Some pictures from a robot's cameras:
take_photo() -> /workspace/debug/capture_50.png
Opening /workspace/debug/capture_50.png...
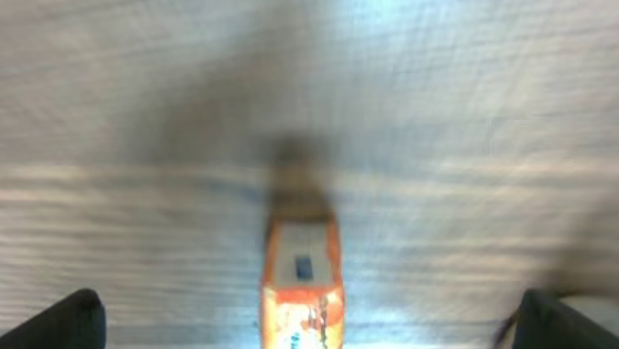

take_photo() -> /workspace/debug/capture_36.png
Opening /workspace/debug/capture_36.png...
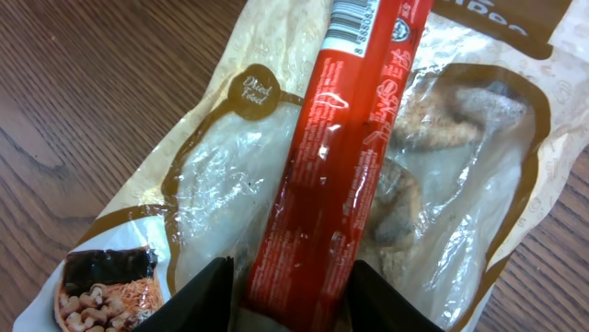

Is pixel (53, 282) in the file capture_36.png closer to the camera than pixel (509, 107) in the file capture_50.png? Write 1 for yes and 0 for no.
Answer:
1
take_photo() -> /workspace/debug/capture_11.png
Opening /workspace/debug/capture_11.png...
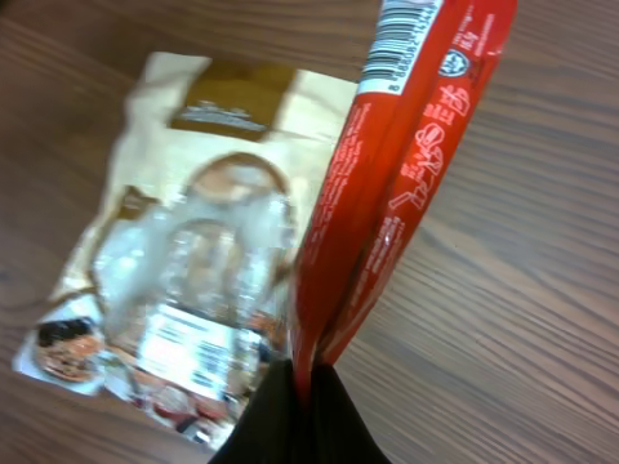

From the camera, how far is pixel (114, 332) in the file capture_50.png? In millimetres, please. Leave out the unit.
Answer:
204
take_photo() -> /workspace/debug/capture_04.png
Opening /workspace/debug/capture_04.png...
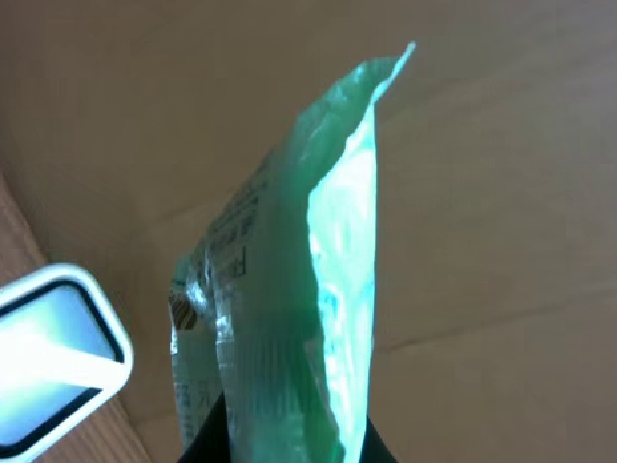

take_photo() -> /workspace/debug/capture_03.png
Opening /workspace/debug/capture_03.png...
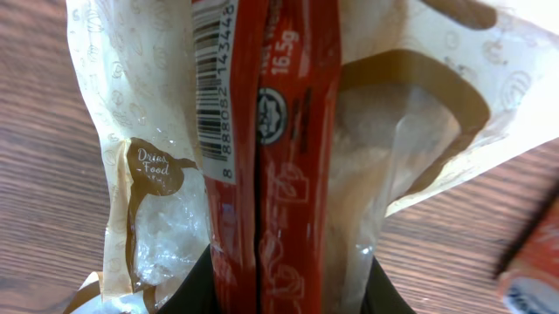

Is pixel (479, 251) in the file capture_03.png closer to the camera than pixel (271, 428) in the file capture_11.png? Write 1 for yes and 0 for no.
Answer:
0
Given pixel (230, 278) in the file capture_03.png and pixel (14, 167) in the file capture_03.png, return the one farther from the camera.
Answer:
pixel (14, 167) in the file capture_03.png
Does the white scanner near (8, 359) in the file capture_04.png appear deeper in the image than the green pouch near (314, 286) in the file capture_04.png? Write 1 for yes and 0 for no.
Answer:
1
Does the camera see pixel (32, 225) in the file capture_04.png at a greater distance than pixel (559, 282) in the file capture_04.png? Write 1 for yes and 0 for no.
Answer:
1
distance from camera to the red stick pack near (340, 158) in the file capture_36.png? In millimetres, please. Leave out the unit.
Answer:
90
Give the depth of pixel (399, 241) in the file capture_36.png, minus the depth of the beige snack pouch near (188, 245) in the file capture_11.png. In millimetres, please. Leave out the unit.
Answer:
-142
